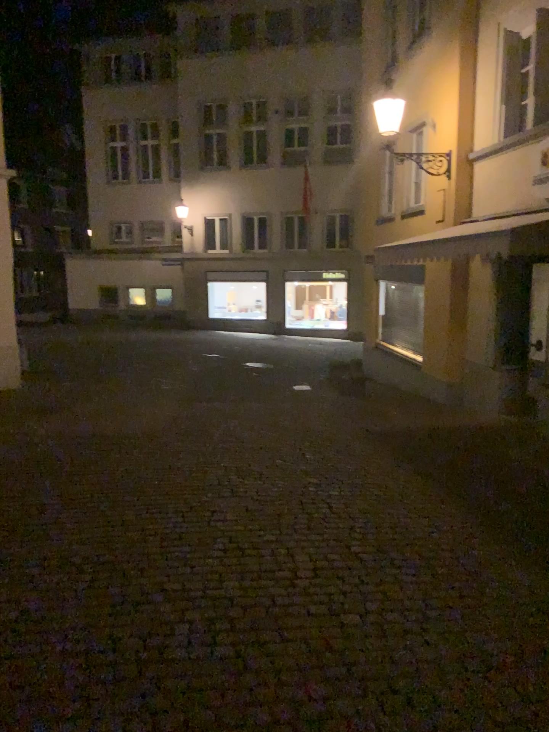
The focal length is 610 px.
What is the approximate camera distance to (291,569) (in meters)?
3.49

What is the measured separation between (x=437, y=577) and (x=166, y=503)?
2.05 m

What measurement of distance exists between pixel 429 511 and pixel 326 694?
2.41 m

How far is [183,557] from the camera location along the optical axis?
3.59m

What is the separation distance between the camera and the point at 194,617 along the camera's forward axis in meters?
2.89

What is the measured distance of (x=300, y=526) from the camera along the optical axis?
4.18 meters

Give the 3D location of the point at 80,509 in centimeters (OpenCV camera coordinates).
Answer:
(-139, 109, 437)

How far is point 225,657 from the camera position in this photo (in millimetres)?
2578

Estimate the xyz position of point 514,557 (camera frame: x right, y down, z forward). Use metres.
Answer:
(1.51, 1.25, 3.79)

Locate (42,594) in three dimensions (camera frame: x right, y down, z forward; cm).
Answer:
(-117, 120, 309)

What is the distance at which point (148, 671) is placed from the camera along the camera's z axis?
2.47 m

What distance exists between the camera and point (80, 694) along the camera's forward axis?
91.9 inches

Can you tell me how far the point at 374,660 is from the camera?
8.56ft

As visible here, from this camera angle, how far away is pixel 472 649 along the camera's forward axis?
2730 mm
